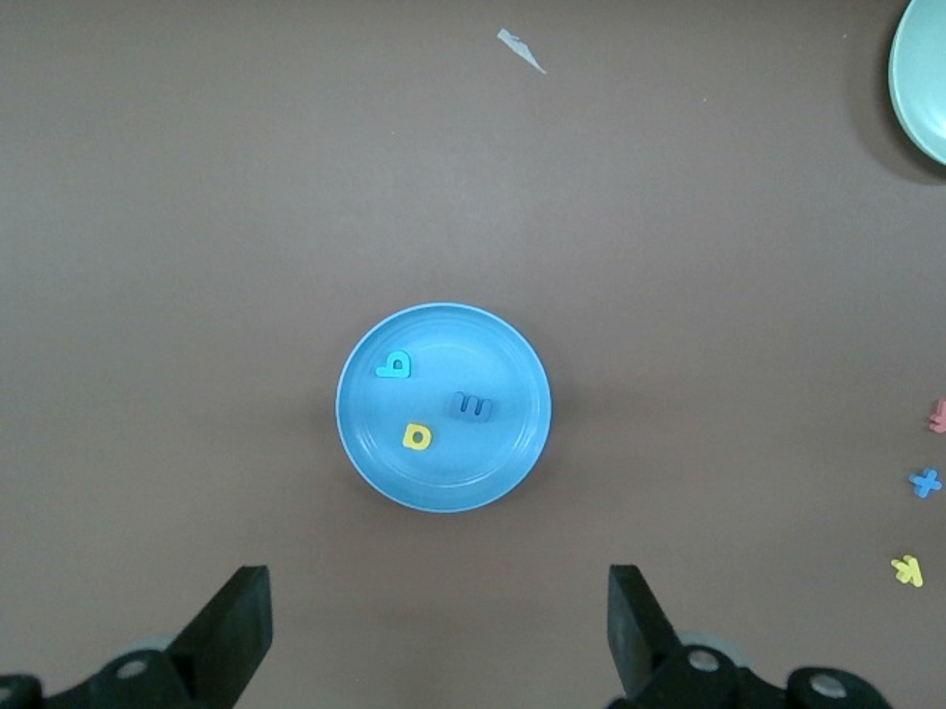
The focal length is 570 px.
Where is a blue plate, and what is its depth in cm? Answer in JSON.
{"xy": [445, 398], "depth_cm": 54.5}
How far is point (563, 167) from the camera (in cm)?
52.6
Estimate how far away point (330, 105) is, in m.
0.512
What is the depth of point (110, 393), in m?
0.539
